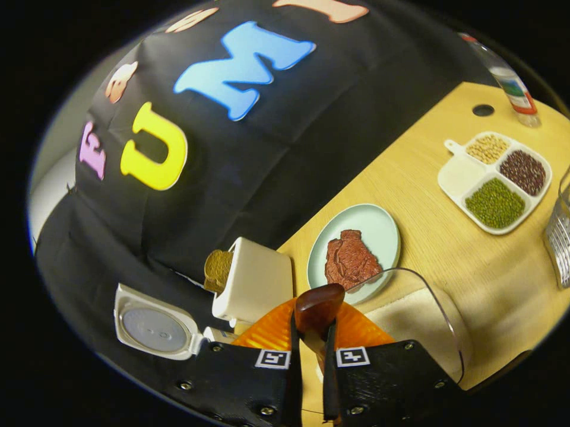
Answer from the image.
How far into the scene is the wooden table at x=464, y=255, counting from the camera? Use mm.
146 mm.
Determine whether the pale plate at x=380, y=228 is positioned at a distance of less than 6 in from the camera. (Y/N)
N.
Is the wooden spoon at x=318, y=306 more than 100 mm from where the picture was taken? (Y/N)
N.
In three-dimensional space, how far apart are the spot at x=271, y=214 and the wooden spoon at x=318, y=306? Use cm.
54.9 cm.
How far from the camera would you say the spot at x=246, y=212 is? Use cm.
62.5 cm.
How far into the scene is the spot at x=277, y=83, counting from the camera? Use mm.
387 mm.
